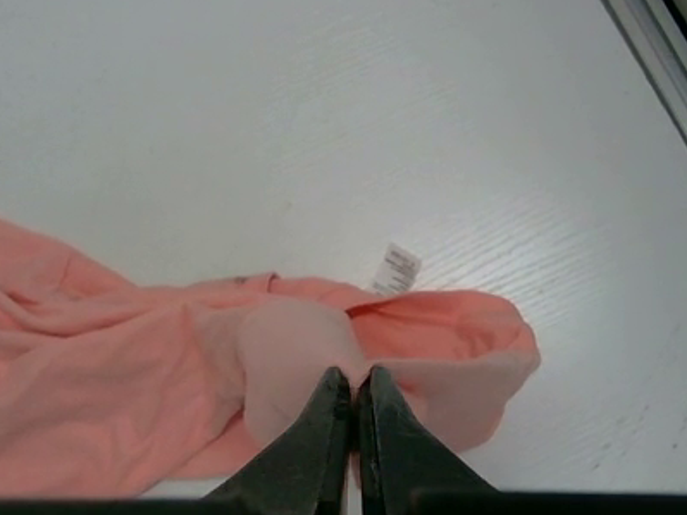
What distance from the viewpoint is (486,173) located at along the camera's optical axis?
17.18 inches

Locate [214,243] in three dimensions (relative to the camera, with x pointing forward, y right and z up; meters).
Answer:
(0.447, -0.084, 0.009)

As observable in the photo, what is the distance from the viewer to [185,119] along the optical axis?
0.464 m

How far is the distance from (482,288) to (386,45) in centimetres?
17.6

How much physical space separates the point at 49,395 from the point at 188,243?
12.8 cm

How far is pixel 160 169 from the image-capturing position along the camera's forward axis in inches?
18.09

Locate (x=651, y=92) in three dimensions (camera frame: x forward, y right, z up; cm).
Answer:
(43.5, 20.0, 10.7)

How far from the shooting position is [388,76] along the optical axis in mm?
455

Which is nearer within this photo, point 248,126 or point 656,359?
point 656,359

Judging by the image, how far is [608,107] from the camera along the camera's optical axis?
43.6 centimetres

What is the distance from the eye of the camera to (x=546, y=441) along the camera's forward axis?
403 mm

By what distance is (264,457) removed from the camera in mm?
93

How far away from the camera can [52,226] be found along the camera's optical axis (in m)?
0.461

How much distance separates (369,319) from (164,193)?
16.6 cm

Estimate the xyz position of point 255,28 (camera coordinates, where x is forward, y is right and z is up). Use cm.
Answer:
(47.1, -6.0, 15.8)

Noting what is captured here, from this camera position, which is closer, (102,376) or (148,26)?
(102,376)

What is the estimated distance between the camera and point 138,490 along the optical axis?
0.418 meters

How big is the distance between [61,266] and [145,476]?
0.149 meters

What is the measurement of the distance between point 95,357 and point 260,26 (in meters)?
0.246

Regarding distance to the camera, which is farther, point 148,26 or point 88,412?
point 148,26

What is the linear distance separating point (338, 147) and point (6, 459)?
0.290 meters
